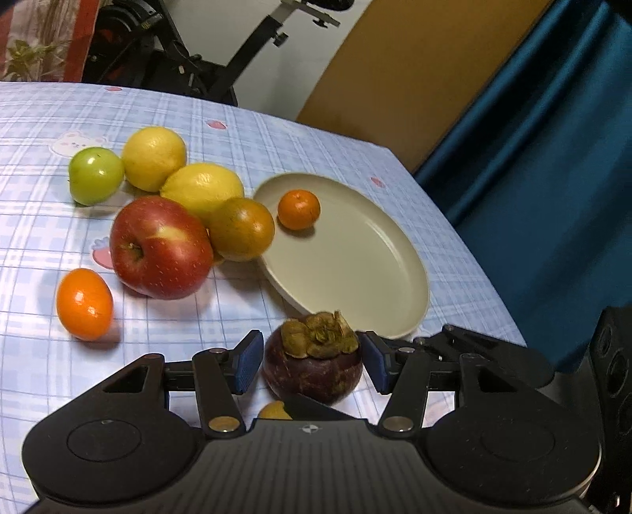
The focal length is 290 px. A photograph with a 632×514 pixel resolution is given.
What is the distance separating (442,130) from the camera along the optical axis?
1.980ft

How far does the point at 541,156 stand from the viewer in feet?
1.330

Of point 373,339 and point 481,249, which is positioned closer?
point 373,339

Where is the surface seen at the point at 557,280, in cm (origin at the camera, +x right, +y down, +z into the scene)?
(45.3, 3.0, 40.1)

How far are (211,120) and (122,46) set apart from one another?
90.7 centimetres

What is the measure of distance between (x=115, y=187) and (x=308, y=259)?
17.4cm

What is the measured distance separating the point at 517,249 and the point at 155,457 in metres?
0.606

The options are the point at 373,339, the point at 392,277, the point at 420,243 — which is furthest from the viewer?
the point at 420,243

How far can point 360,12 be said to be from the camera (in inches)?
33.86

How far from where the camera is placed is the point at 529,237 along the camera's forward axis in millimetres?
445

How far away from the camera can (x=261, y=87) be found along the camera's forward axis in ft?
3.661

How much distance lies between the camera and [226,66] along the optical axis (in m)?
0.815

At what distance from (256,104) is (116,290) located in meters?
1.255

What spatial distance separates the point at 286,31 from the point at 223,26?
0.276 m

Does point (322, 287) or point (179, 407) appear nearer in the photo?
point (179, 407)

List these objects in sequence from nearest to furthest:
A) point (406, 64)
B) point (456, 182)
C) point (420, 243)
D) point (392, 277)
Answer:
1. point (392, 277)
2. point (420, 243)
3. point (406, 64)
4. point (456, 182)

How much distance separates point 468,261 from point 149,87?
1.222 m

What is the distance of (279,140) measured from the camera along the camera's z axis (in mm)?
399

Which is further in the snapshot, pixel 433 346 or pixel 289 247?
pixel 289 247

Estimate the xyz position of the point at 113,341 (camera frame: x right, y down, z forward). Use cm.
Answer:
(-11.7, 4.5, 14.0)

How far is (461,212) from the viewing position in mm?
621

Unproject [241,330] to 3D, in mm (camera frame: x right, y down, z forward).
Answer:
(-47, 44, 191)

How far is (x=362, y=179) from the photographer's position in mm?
444
